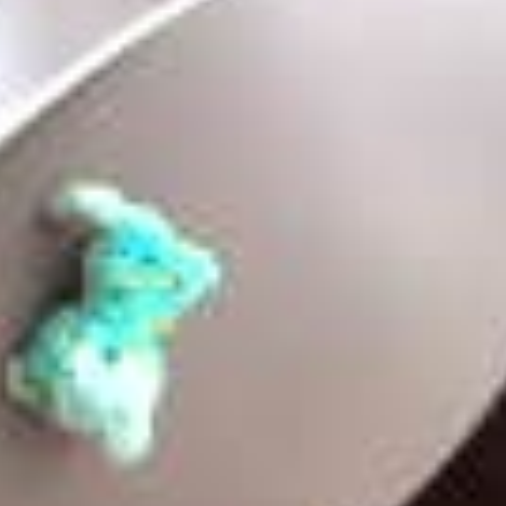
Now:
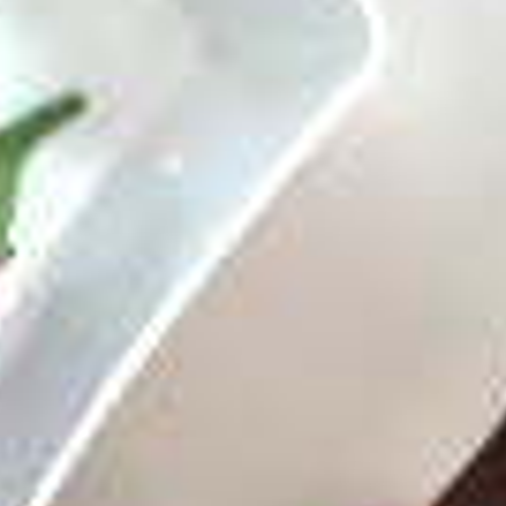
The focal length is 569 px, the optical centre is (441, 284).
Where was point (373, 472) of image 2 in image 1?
[278, 489]
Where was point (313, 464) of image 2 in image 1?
[208, 454]
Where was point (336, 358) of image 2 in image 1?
[245, 338]
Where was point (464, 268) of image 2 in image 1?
[396, 278]
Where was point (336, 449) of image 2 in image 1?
[236, 444]
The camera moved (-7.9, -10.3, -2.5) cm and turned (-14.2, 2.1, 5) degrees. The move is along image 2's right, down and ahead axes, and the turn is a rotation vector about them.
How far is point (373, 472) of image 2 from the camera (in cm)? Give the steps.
In image 1: (278, 489)
Lens distortion: too large to triangulate
Depth ≈ 49.2 cm
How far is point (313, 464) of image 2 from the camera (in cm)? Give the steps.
In image 1: (208, 454)
Lens distortion: too large to triangulate
Depth ≈ 44.0 cm
